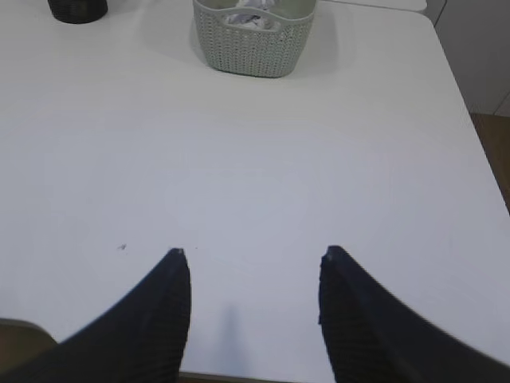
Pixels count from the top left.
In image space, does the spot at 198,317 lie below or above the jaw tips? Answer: below
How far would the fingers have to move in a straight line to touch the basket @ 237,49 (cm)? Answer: approximately 40.8 centimetres
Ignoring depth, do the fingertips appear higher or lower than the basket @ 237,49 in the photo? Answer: lower
